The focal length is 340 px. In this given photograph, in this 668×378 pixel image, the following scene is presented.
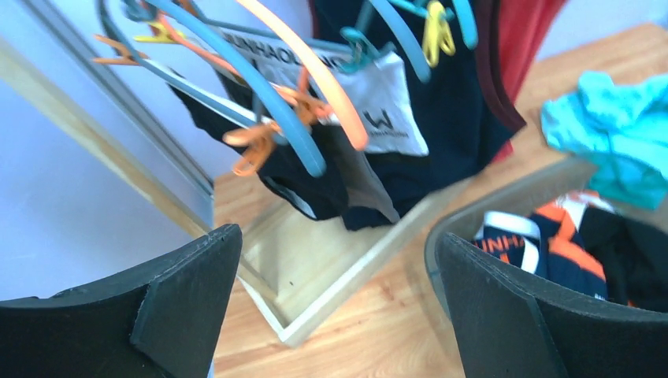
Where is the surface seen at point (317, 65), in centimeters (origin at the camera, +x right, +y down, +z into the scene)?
(-1.5, -8.2, 22.0)

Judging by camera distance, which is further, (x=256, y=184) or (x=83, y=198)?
(x=256, y=184)

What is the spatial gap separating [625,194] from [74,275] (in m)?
0.813

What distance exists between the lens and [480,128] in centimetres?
49.9

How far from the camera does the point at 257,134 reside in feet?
0.820

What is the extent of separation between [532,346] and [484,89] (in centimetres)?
44.6

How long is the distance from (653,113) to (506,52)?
1.248 feet

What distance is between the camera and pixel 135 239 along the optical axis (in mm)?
548

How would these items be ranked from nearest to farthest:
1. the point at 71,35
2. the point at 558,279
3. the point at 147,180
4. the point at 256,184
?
the point at 147,180, the point at 558,279, the point at 71,35, the point at 256,184

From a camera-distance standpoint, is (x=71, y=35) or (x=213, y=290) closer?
(x=213, y=290)

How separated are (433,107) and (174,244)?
0.534m

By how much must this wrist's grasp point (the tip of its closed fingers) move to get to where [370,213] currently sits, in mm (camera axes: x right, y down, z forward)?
(56, 20, 472)

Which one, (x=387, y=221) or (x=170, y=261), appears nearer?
(x=170, y=261)

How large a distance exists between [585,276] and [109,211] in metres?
0.666

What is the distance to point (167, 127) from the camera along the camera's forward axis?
2.370 ft

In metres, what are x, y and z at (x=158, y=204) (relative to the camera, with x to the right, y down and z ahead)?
(-0.194, 0.013, 0.361)

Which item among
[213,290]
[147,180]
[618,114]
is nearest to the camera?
[213,290]

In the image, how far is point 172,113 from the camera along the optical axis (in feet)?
2.302

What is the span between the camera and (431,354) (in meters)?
0.502

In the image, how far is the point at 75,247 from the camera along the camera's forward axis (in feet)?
1.423

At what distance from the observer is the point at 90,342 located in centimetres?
6.1

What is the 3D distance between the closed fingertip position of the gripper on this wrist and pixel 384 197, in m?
0.265

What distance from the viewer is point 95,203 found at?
0.492 meters

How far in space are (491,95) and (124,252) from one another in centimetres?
58.3

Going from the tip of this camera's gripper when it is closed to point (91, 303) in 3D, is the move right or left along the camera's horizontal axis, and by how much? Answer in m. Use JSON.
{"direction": "left", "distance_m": 0.045}

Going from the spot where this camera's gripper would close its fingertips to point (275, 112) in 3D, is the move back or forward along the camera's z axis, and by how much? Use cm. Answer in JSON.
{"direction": "forward", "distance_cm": 7.0}

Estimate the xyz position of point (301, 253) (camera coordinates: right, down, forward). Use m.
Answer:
(-0.074, 0.116, 0.655)
